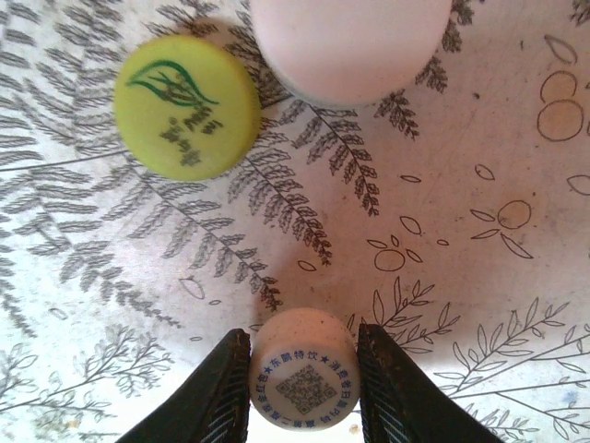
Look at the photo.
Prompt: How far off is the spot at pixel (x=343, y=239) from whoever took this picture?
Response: Around 9 centimeters.

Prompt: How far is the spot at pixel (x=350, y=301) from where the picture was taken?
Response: Around 10 centimeters.

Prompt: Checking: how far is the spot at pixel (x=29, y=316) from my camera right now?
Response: Around 10 centimeters.

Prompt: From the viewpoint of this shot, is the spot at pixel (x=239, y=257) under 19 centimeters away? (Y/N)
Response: Y.

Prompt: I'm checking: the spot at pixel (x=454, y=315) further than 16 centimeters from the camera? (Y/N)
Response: N.

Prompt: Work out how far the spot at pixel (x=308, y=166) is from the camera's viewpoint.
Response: Around 9 centimeters.

